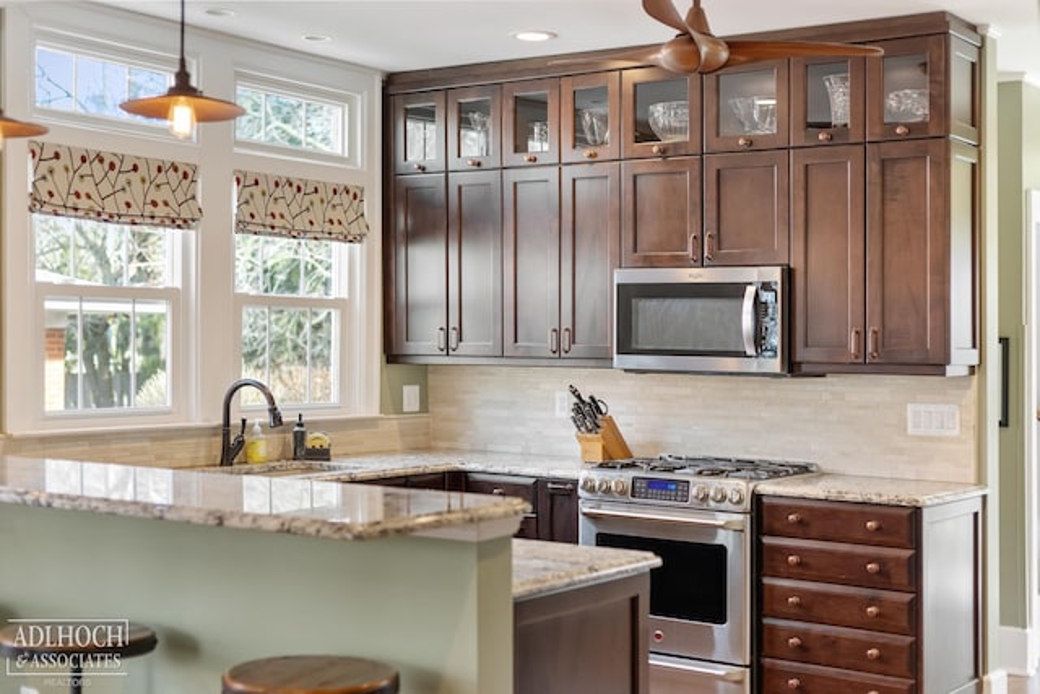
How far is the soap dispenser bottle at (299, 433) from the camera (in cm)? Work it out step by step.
Edges: (299, 413), (299, 459)
Physical size ≈ 19.7 cm
Apparent size = 459 - 413 = 46 px
Focal length ≈ 1410 px
Distance = focal length × physical size / apparent size = 1410 × 19.7 / 46 = 603.8 cm
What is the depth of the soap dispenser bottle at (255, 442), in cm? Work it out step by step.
Edges: (256, 420), (256, 464)
Physical size ≈ 18.1 cm
Apparent size = 464 - 420 = 44 px
Distance = focal length × physical size / apparent size = 1410 × 18.1 / 44 = 580.0 cm
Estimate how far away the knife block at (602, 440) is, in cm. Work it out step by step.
Edges: (603, 416), (626, 459)
Physical size ≈ 21.1 cm
Apparent size = √((626 - 603)² + (459 - 416)²) = 49 px
Distance = focal length × physical size / apparent size = 1410 × 21.1 / 49 = 607.2 cm
